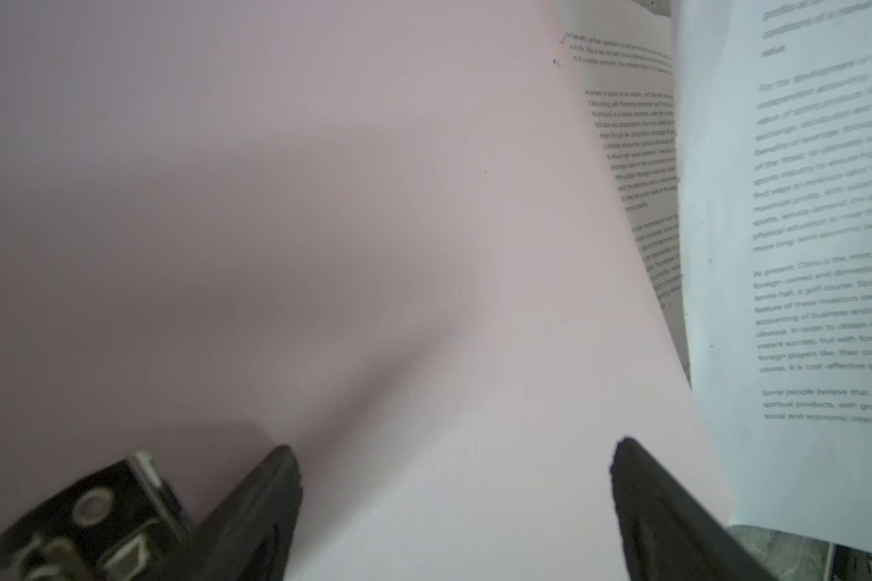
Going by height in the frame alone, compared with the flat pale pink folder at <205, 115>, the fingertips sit lower.
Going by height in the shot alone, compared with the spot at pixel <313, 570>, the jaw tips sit higher.
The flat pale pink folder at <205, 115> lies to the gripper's left.
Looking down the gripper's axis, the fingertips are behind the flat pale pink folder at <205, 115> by 4.0 centimetres.
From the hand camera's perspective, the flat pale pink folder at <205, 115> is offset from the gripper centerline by 6.8 centimetres up.
